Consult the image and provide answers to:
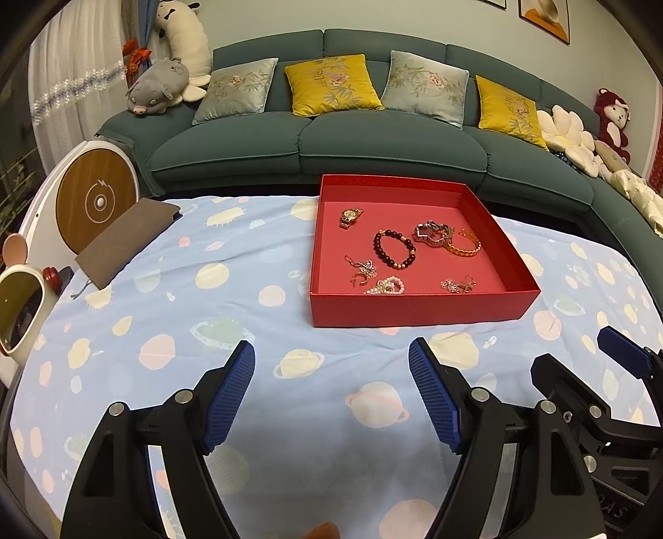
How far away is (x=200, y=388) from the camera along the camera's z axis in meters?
0.073

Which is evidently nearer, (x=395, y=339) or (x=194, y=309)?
(x=395, y=339)

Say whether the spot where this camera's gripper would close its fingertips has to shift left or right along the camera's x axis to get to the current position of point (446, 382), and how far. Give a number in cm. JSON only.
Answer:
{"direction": "right", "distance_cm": 4.0}

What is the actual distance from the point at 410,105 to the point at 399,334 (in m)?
1.174

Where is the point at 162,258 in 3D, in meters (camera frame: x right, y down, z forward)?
(-0.246, -0.029, 0.311)

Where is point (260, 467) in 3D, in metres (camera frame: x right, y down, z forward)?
(-0.055, 0.142, 0.150)

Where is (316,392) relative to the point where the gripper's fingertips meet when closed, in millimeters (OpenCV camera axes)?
(-13, 58, 66)

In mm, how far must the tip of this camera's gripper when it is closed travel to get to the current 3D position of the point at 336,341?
103

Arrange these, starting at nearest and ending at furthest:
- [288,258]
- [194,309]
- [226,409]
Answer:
[226,409] < [194,309] < [288,258]

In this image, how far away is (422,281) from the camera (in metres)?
0.281

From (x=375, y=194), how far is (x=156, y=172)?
3.393 ft

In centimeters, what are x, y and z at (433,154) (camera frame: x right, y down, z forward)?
(34.8, -42.8, 76.7)

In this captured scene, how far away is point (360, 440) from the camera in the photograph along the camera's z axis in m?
0.168

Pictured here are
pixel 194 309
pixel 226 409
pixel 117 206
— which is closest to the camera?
pixel 226 409

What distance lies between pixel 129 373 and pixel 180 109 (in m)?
1.360

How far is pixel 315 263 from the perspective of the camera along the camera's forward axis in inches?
9.90

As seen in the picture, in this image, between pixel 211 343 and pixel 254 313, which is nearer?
pixel 211 343

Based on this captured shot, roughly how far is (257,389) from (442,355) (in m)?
0.168

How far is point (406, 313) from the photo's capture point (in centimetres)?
22.2

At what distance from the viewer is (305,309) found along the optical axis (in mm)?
256

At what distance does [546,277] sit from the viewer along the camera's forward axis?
0.932ft

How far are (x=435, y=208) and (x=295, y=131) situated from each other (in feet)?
2.214

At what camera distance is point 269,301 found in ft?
0.864

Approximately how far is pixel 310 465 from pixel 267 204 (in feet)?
1.195

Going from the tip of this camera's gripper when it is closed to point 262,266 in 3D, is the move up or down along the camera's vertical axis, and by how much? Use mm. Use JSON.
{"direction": "up", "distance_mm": 50}

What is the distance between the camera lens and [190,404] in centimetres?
6.3

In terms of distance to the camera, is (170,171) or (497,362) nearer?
(497,362)
